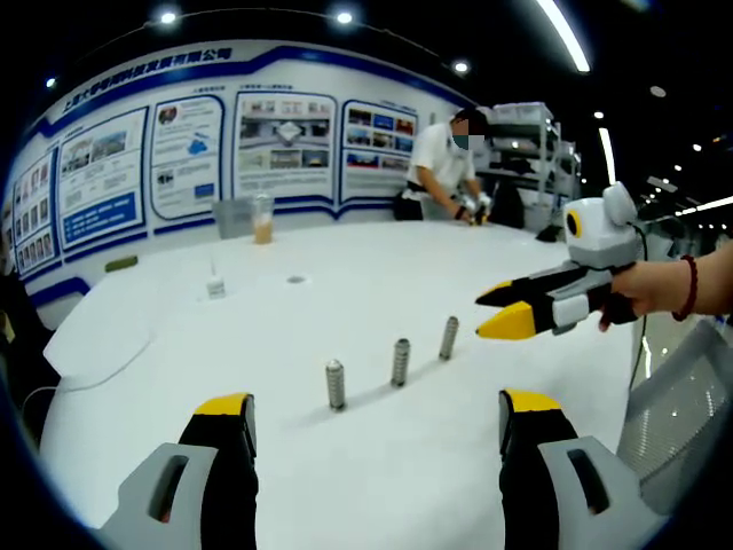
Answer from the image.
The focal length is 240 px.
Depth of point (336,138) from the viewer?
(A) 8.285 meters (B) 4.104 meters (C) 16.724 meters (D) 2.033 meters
D
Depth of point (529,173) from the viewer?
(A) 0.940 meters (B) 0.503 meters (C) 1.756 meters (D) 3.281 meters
C
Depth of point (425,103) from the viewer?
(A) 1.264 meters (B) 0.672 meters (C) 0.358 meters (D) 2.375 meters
D
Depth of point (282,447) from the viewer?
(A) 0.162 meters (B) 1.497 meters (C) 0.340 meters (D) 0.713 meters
A
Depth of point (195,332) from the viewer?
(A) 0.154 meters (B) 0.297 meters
B
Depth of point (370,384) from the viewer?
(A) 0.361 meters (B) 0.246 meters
B
